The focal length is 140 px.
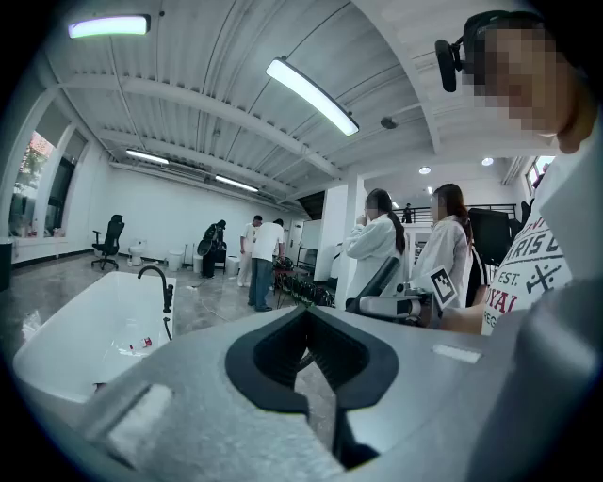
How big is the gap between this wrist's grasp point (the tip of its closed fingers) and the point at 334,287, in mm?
3264

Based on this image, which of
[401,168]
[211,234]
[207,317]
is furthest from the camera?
[211,234]

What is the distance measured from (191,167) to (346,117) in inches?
154.95

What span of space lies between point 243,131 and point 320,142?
52.61 inches

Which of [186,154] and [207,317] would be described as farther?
[186,154]

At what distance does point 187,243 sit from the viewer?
11.862 ft

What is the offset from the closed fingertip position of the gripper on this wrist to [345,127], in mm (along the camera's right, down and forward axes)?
(498, -1317, 1243)

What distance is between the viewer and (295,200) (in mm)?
4662

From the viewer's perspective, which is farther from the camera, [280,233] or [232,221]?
[232,221]

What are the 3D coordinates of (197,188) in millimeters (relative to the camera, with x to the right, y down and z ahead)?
(-3237, -1503, 3704)

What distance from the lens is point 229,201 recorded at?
4384 millimetres

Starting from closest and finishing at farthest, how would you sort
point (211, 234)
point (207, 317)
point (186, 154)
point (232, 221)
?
point (207, 317) → point (186, 154) → point (211, 234) → point (232, 221)

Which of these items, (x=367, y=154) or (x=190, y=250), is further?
(x=190, y=250)

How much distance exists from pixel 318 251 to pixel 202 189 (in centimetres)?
402.3

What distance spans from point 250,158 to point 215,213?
2.281 m

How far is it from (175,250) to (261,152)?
138.92 inches

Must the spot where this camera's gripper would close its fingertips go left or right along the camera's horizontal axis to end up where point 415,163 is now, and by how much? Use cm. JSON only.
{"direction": "right", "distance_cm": 172.5}

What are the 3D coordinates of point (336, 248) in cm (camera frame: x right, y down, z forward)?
(85.1, 26.9, 333.0)

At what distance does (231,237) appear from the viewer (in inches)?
176.20

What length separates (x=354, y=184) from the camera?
249.6cm

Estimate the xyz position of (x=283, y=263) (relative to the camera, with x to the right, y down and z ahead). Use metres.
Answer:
(-0.320, 0.462, 2.442)

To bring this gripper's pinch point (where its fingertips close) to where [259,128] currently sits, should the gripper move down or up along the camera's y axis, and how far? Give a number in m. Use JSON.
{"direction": "up", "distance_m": 1.629}

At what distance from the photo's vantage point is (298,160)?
7.866ft

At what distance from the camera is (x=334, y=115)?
121.5 cm

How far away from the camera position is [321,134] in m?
1.910

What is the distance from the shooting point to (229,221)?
4.419 meters

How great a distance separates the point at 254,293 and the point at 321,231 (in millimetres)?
2014
